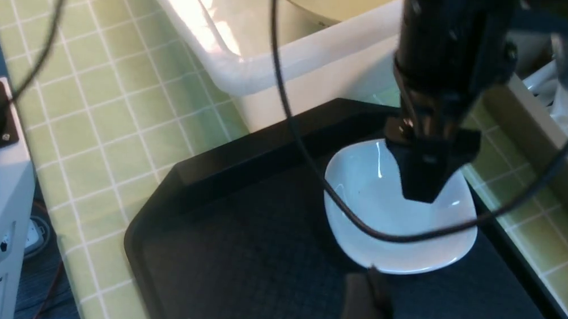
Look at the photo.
Locate any tray and estimate the distance from the camera (centimetres).

263,280, 45 cm

What is the range offset of pixel 83,70 behind pixel 431,131? Report lengths in centimetres. No need to be exact.

Looks like 27 cm.

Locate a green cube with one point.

I don't see any green cube in this image.

